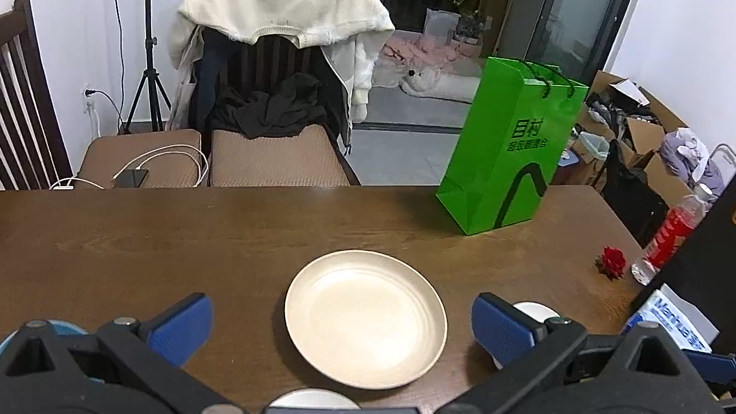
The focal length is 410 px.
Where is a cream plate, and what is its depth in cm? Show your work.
Location: (366, 324)
Edges: (286, 291), (444, 349)
Size in pixels = sqrt((444 - 286)^2 + (349 - 291)^2) = 168 px
Real size: about 19.9 cm
Depth = focal length * real size / size in pixels = 410 * 19.9 / 168 = 48.6 cm
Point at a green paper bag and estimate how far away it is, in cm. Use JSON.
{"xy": [507, 154], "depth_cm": 55.8}
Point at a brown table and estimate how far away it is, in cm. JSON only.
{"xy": [182, 237], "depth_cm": 53.8}
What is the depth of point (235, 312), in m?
0.466
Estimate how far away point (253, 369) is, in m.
0.415
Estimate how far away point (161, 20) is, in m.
1.421
